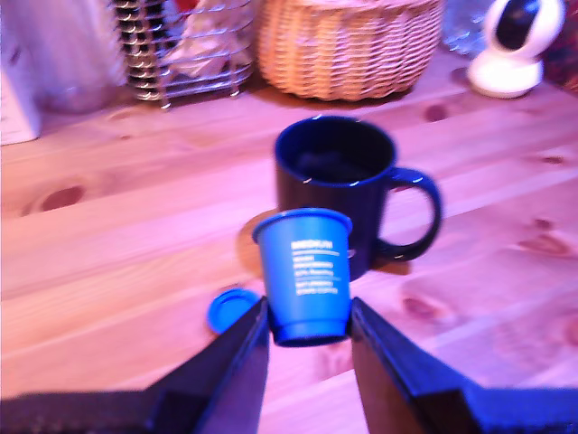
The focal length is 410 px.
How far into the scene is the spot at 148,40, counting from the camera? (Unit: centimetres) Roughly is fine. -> 43 centimetres.
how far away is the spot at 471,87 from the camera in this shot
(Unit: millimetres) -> 527 millimetres.
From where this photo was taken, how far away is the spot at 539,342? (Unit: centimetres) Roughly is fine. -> 27 centimetres.
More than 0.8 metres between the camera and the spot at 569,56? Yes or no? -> No.
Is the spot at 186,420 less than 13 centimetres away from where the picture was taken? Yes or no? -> Yes.
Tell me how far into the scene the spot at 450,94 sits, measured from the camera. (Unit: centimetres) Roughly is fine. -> 51 centimetres.
